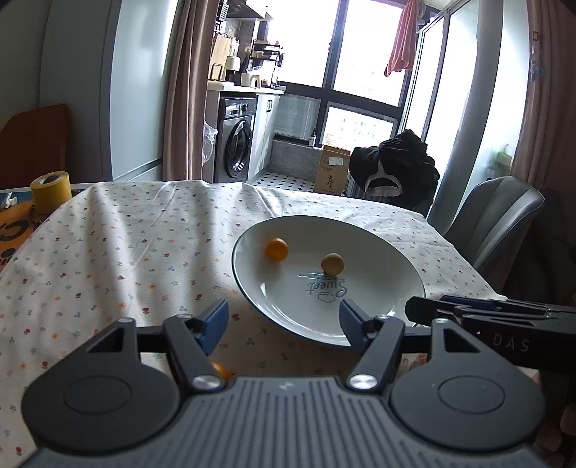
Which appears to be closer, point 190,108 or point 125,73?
point 125,73

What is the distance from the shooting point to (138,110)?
0.832m

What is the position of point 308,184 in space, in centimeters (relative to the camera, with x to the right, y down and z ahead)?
(24.7, -57.8, 274.3)

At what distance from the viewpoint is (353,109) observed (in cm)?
253.9

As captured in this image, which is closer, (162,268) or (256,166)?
(162,268)

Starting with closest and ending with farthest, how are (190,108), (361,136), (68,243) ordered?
(68,243)
(190,108)
(361,136)

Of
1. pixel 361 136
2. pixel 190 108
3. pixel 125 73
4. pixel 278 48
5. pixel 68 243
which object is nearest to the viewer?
pixel 68 243

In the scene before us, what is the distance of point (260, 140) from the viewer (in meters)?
2.365

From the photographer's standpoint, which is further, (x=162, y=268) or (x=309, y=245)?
(x=309, y=245)

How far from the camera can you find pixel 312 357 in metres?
0.216

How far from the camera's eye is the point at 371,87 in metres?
2.352

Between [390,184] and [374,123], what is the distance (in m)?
1.768

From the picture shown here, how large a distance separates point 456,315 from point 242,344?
0.168m

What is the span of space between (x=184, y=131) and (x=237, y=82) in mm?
947

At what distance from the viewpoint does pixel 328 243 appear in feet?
1.135

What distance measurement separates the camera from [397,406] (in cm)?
4.8

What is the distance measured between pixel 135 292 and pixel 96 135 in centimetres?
83.2

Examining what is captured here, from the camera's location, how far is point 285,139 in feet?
9.349

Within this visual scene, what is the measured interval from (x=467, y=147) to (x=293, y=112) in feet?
6.853

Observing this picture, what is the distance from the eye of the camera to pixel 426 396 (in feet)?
0.160

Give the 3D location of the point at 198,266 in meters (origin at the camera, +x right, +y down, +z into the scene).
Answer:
(-0.096, 0.031, 0.290)

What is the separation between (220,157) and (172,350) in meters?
1.733

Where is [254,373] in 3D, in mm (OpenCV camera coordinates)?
(-24, 107, 194)
